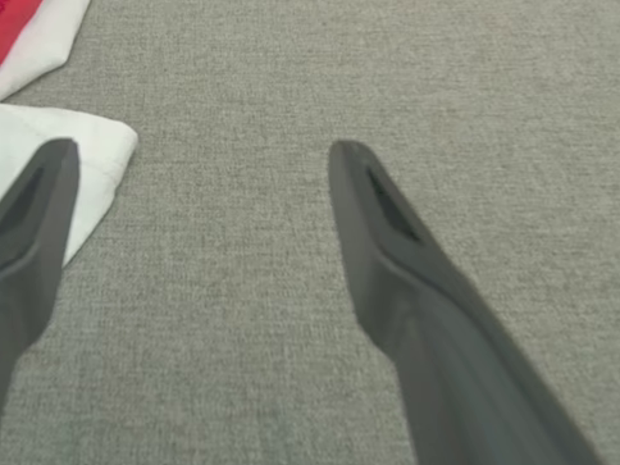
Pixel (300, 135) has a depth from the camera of 0.212 meters.
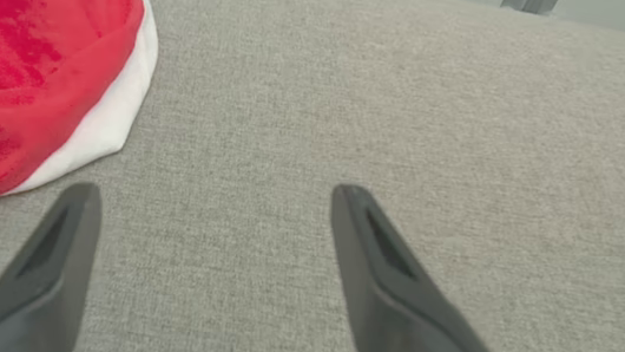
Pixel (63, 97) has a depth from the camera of 0.211 meters.
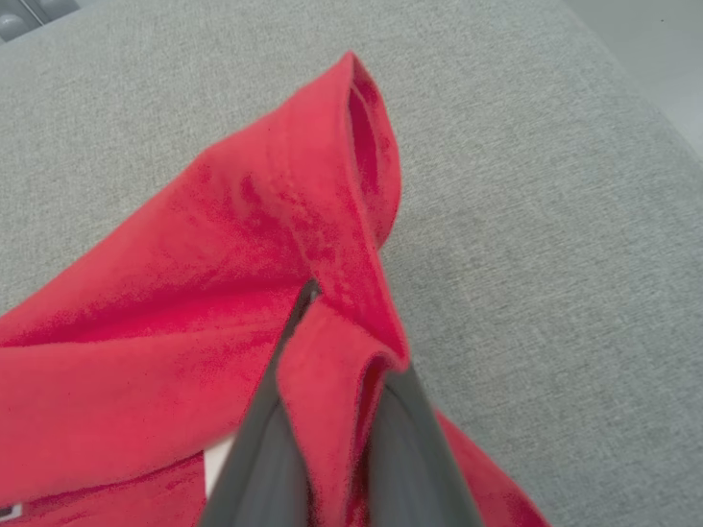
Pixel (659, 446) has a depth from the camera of 0.165 meters.
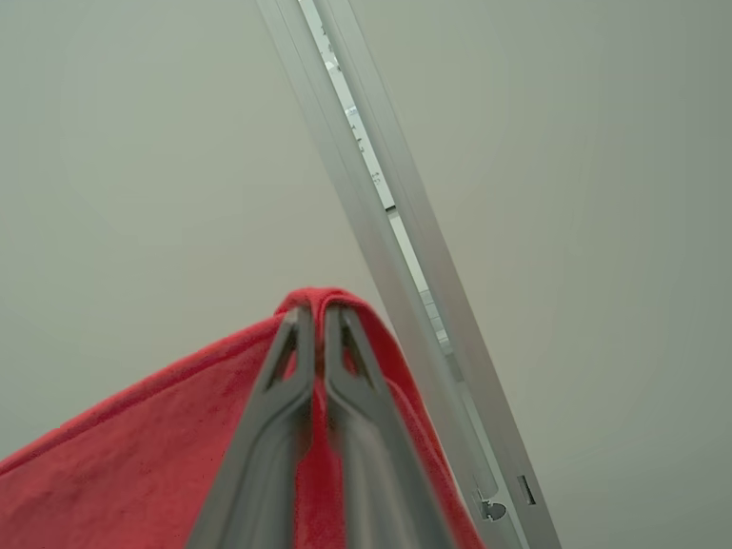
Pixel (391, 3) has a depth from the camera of 0.467 meters.
